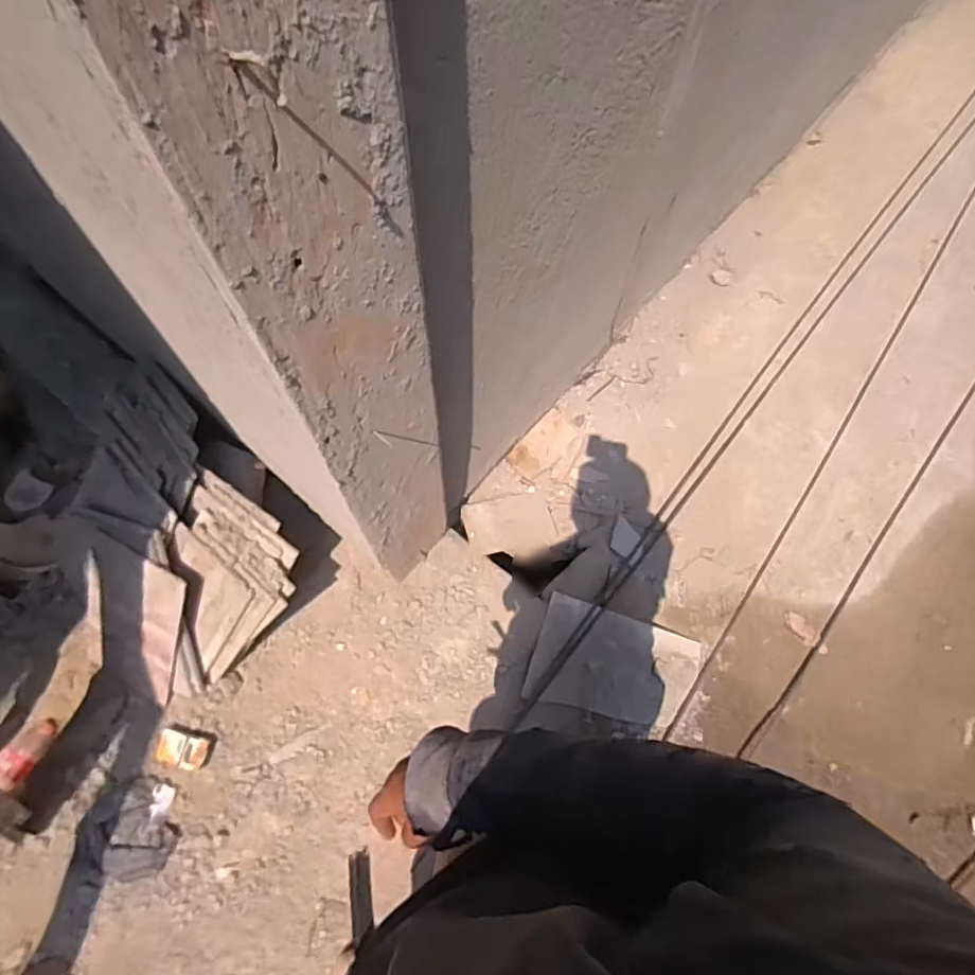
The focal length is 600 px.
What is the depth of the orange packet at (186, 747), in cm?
124.0
